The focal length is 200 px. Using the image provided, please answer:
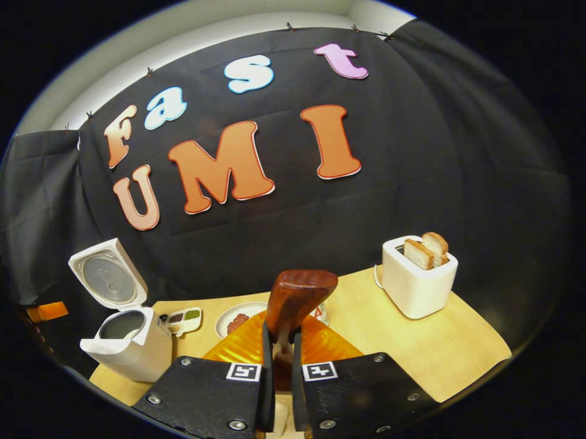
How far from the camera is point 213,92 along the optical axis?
0.582 metres

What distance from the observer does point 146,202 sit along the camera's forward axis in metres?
0.671

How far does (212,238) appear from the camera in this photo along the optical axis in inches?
28.74

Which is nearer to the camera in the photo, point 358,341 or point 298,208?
point 358,341

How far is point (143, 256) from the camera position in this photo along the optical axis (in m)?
0.725

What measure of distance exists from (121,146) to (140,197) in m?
0.310

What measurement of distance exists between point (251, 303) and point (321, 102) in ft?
2.770

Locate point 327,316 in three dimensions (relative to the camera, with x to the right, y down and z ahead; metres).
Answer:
(0.102, 0.308, 0.487)

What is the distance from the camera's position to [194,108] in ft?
1.946

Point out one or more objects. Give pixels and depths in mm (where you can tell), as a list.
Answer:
- wooden spoon (291, 305): 84 mm
- table (436, 347)

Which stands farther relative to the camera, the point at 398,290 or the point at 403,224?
the point at 403,224

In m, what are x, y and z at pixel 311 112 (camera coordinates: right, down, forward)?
(0.071, -0.433, 0.603)

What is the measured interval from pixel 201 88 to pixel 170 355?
1.090 m

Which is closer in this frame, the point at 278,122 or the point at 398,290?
the point at 398,290

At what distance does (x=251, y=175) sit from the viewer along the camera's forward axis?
66.3cm

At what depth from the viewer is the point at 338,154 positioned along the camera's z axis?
2.109 feet

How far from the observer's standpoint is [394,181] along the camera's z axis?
2.160 ft

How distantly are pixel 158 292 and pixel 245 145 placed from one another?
3.036 feet
